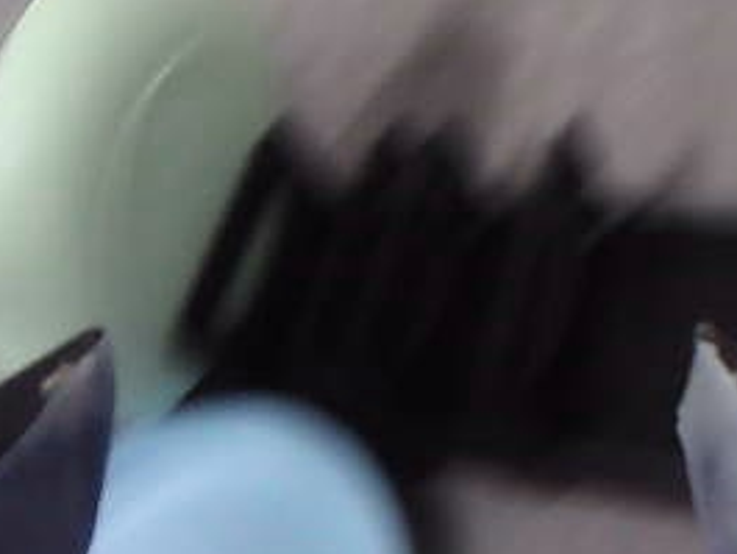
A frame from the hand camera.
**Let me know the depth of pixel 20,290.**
Around 41.2 cm.

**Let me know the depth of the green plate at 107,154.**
Around 41.9 cm.

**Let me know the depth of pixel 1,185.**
Around 39.5 cm.

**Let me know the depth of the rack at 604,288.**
Around 47.5 cm.

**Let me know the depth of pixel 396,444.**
Around 47.3 cm.

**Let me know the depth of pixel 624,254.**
Around 47.8 cm.

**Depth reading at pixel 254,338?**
51.5 cm from the camera.

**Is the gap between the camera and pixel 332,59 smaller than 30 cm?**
no

